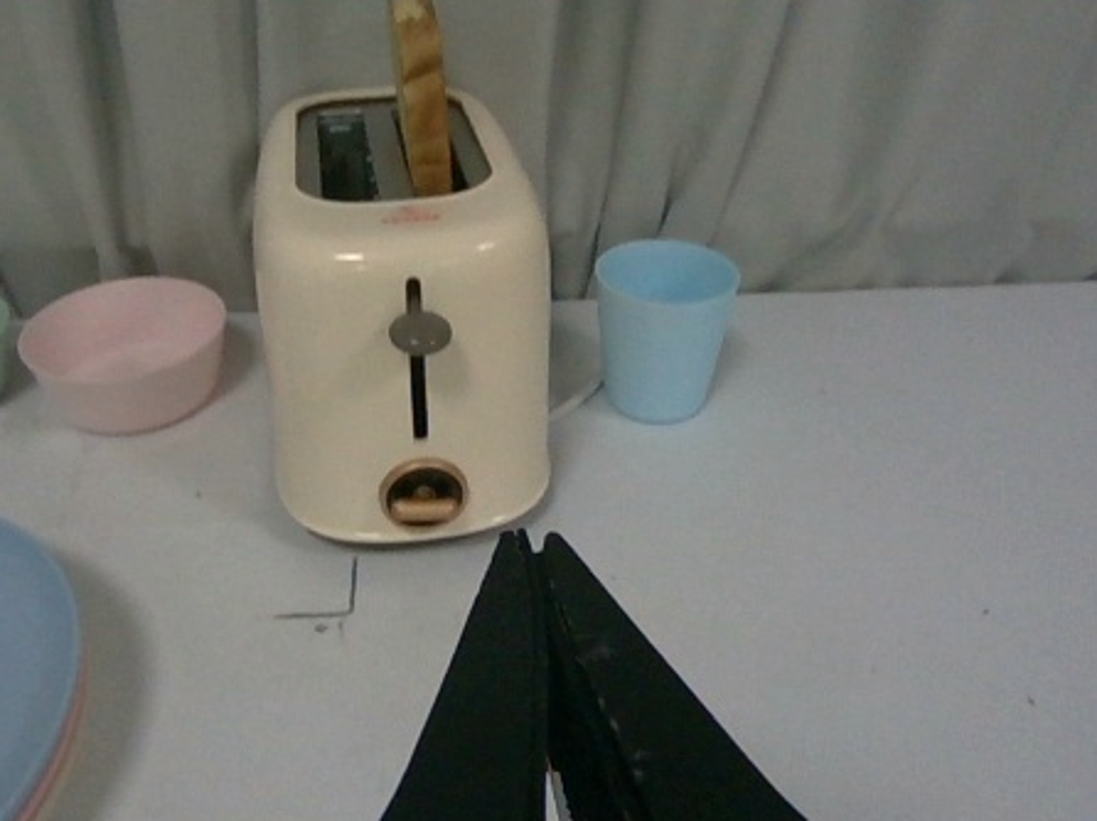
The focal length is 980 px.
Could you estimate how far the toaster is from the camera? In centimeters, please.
39.5
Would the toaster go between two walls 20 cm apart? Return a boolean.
True
